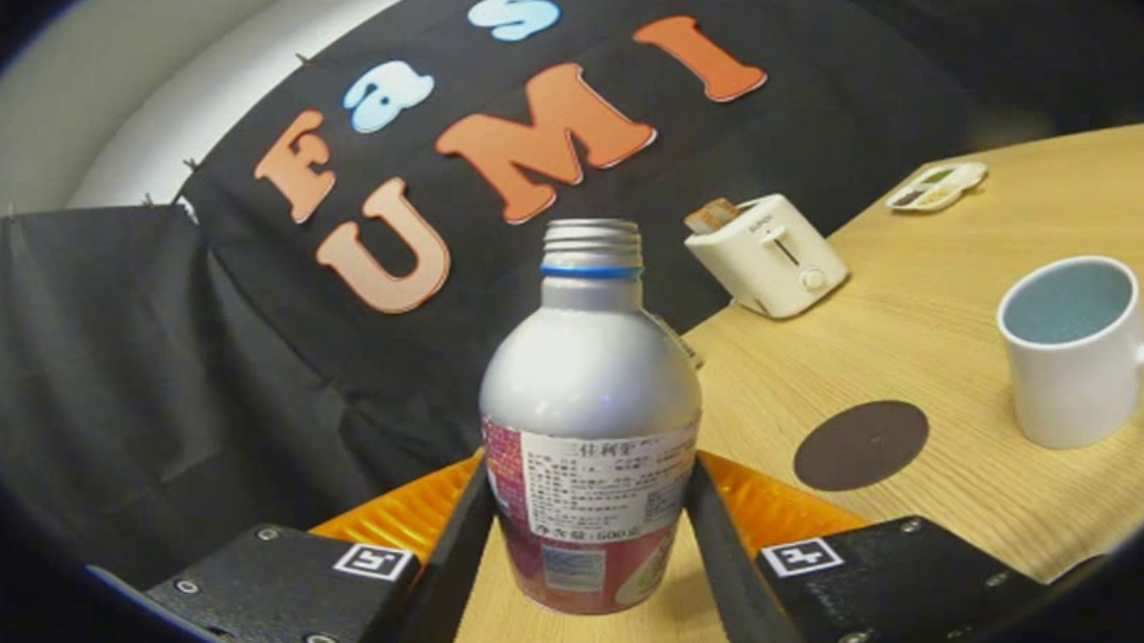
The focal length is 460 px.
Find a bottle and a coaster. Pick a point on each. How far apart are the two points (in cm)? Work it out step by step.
Bottle: pixel (590, 422), depth ≈ 10.3 cm
Coaster: pixel (860, 445), depth ≈ 23.7 cm
Gap across the image ≈ 19.3 cm
Depth gap = 23.7 − 10.3 = 13.4 cm
Distance = √(gap across the image² + depth gap²) = √(19.3² + 13.4²) = 23.5 cm
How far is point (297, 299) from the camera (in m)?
1.021
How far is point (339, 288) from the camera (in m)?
0.998
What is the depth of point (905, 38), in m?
0.603
